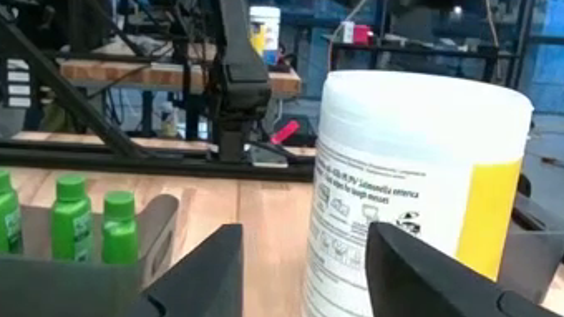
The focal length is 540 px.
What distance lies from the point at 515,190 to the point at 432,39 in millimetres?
4317

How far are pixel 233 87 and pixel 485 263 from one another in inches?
19.70

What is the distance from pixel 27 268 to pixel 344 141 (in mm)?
218

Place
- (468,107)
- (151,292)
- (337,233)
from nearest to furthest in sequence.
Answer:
(151,292) < (468,107) < (337,233)

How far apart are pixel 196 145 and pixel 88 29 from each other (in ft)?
4.171

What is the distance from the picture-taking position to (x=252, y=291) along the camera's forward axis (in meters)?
0.480

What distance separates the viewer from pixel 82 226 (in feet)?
1.390

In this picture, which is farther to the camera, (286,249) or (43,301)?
(286,249)

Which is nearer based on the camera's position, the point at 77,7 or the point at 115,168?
the point at 115,168

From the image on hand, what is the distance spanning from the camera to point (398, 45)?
4.304 metres

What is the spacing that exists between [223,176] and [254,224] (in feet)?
0.534

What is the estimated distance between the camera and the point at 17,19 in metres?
1.875

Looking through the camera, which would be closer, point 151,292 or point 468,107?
point 151,292

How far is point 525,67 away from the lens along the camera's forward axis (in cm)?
463.5

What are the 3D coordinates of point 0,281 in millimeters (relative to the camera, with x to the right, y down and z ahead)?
(-181, 79, 339)

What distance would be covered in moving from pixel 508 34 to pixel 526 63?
0.310 m

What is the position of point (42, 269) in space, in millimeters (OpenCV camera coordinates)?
(-152, 70, 335)

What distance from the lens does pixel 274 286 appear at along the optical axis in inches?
19.44

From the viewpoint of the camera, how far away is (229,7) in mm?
748

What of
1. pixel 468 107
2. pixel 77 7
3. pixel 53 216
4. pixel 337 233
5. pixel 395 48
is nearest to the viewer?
pixel 468 107

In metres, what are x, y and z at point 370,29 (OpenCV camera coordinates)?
(0.692, -1.016, 4.279)

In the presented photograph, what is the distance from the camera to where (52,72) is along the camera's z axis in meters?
0.713

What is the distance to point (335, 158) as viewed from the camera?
0.889 ft
